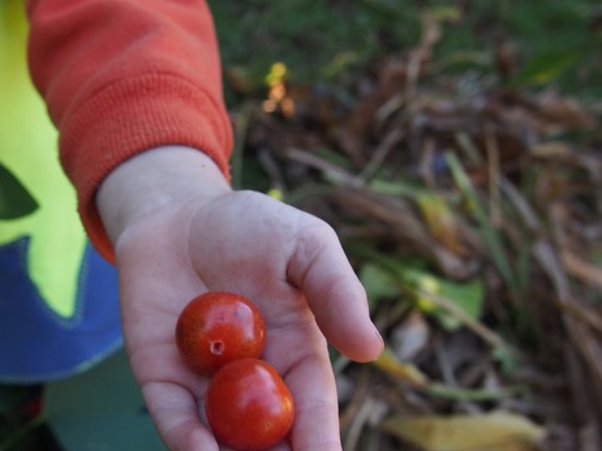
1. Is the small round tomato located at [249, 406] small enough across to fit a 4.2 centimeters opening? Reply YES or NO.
YES.
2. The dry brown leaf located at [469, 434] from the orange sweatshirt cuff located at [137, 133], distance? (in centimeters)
About 30.0 centimeters, straight-line.
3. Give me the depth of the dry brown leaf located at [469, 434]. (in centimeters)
57.9 centimeters from the camera.
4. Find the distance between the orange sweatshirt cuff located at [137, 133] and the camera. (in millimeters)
Close to 352 millimeters.
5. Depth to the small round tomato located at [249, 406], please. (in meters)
About 0.311 meters from the camera.
